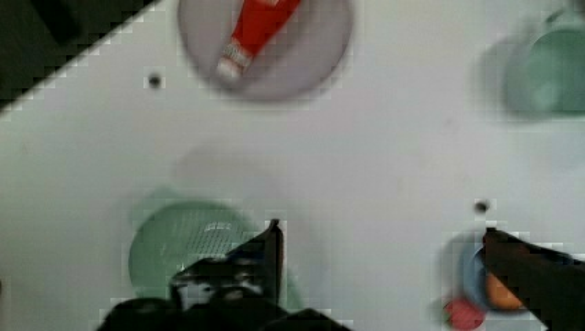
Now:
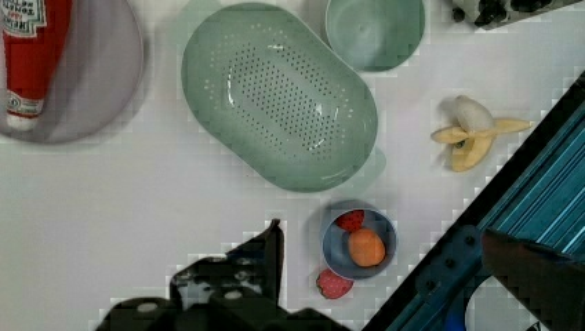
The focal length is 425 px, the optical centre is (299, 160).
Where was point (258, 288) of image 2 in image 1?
on the gripper
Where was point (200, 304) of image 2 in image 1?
on the gripper
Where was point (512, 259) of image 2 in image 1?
on the gripper
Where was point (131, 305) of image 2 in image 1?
on the gripper
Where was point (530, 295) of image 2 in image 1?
on the gripper
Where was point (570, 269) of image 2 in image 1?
on the gripper
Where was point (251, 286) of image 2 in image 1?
on the gripper
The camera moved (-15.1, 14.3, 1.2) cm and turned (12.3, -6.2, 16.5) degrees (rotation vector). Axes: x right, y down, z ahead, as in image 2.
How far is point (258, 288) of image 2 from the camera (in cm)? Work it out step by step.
Same point in image 1: it moves with the camera, so can't triangulate
Depth by eye ≈ 10.7 cm
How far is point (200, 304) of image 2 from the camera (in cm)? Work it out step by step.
Same point in image 1: it moves with the camera, so can't triangulate
Depth by eye ≈ 10.1 cm
